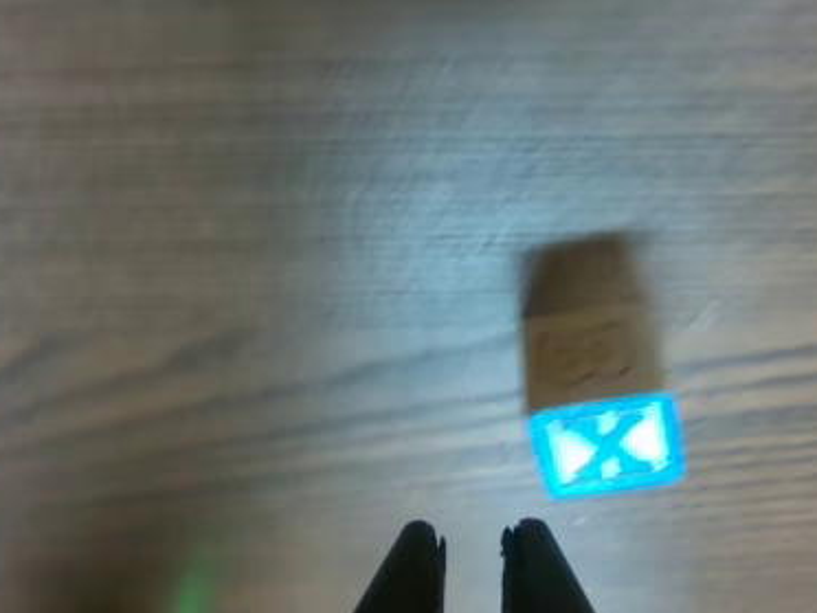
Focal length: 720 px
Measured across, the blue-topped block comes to 0.028 meters.
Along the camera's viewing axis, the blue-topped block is 0.143 meters out.
